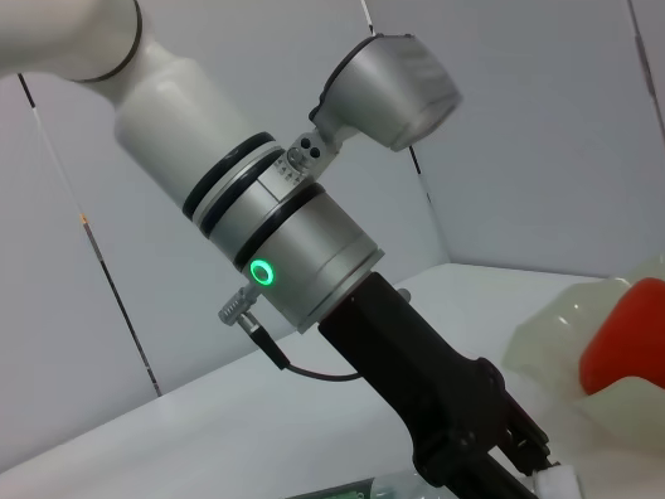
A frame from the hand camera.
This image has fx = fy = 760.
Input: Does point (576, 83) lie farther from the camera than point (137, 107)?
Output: Yes
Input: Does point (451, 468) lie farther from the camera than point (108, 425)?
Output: No
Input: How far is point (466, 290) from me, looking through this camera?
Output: About 33.4 inches
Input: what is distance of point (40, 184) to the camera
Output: About 32.6 inches
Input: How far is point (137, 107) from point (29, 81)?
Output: About 20.3 inches
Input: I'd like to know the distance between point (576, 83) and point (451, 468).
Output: About 17.4 inches
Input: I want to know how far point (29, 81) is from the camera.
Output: About 32.0 inches
